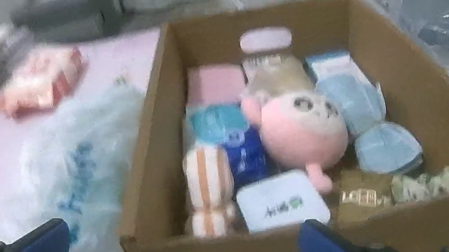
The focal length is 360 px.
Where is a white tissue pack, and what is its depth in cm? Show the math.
Location: (281, 206)
Opposite edges: (237, 205), (321, 195)
Span in pixels = sqrt((321 - 237)**2 + (205 - 195)**2) = 85 px
Physical span ~ 6.5 cm
Distance from the camera = focal length * physical span / span in pixels = 360 * 6.5 / 85 = 27.5 cm
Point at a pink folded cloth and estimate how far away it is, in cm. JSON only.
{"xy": [216, 81], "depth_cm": 49.8}
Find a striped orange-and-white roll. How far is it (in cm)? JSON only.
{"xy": [209, 182], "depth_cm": 29.7}
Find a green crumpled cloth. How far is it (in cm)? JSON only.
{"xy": [428, 184], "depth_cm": 27.0}
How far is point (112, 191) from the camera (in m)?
0.292
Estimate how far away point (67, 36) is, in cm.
200.8
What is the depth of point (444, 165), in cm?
27.3
